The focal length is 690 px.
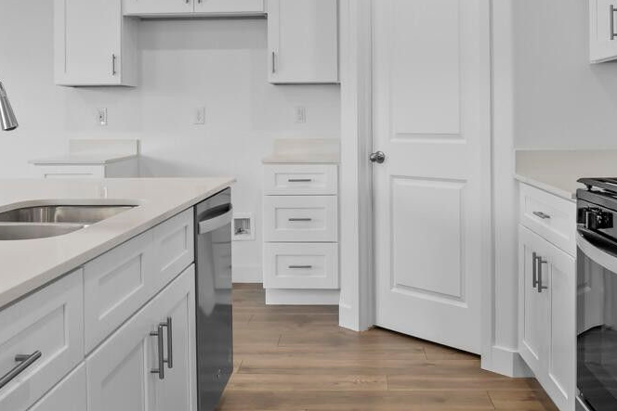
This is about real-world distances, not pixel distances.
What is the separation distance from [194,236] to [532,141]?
5.13 feet

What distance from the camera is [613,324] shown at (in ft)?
5.96

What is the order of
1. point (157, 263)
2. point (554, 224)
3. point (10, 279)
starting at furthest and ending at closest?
point (554, 224) > point (157, 263) > point (10, 279)

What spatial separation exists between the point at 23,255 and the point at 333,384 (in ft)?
6.33

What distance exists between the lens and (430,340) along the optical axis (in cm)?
349

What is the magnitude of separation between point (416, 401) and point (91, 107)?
3.21 m

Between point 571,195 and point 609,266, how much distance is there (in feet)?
1.38

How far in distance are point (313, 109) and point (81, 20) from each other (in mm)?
1638

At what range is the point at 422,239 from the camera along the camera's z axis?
3464 mm

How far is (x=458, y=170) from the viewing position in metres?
3.25

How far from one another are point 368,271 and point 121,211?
1847 mm

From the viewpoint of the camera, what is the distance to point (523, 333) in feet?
9.67

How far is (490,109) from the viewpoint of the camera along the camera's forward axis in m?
3.06

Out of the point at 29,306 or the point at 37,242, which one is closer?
the point at 29,306

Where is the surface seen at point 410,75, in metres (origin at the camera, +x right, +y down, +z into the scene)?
(0.51, -0.66, 3.41)

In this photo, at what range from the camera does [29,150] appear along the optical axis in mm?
4984

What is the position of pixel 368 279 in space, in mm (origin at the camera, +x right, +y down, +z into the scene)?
(322, 378, 3733)

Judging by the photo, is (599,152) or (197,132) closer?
(599,152)

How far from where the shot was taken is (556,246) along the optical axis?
2.38m

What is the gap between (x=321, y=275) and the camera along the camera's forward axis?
4246mm

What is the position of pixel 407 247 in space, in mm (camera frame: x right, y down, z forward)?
(506, 200, 3548)

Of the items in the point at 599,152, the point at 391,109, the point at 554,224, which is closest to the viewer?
the point at 554,224

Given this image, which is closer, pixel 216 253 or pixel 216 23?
pixel 216 253
